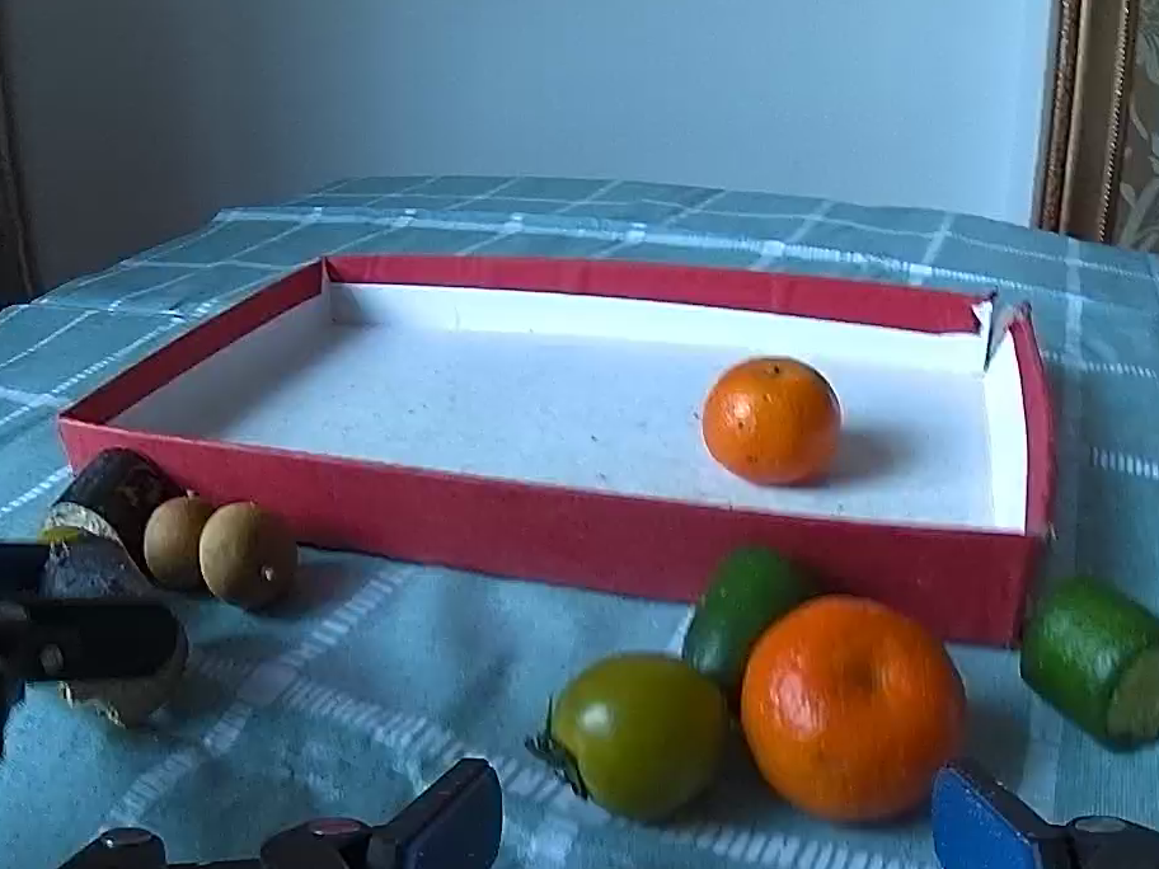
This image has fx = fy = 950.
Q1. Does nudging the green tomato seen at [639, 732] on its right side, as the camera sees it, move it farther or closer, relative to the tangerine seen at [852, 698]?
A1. Farther.

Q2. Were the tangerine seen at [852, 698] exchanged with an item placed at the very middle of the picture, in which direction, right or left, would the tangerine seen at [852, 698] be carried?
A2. Left.

